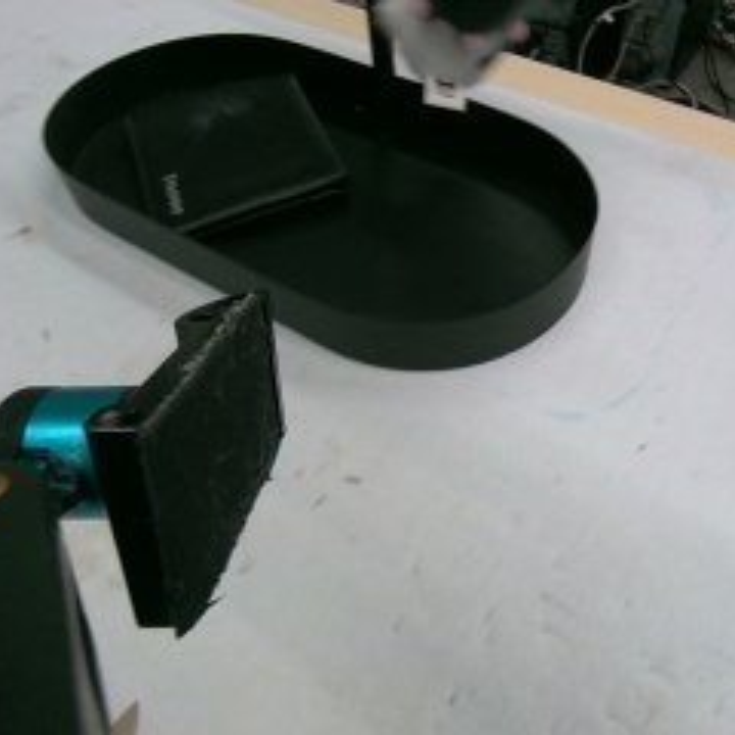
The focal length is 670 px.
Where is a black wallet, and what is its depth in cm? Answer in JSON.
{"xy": [234, 151], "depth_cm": 34.2}
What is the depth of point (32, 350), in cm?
27.9
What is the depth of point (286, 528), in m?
0.229
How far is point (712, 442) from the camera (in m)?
0.250
